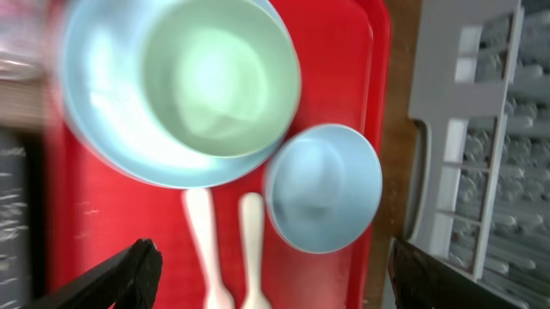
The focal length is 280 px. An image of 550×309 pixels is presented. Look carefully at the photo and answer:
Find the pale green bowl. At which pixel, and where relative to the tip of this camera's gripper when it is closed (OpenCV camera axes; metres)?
[216,86], offset (-0.052, -0.096, 0.155)

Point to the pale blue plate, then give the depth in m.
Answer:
(104,128), 0.218 m

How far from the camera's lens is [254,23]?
8.89 inches

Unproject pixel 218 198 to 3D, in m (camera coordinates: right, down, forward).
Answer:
(-0.053, 0.041, 0.264)

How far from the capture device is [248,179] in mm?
273

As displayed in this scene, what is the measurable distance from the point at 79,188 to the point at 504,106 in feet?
1.216

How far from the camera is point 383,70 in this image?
0.999 feet

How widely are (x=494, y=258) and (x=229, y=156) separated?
44.9 cm

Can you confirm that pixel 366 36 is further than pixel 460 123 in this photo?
Yes

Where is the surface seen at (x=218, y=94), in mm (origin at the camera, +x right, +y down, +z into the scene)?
(-51, -55, 252)

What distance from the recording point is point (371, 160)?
27.0 cm

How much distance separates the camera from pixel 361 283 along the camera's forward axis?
1.066ft

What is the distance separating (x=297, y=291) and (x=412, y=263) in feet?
0.842

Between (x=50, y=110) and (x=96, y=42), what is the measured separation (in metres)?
0.063

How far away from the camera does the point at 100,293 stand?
2.56 inches

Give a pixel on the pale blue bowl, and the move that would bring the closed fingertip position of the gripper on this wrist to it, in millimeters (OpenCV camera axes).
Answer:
(324,187), offset (54, 1, 206)

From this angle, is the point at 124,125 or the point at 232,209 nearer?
the point at 124,125

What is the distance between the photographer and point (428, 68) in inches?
12.32

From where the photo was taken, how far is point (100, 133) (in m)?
0.215

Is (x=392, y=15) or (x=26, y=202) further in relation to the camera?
(x=392, y=15)
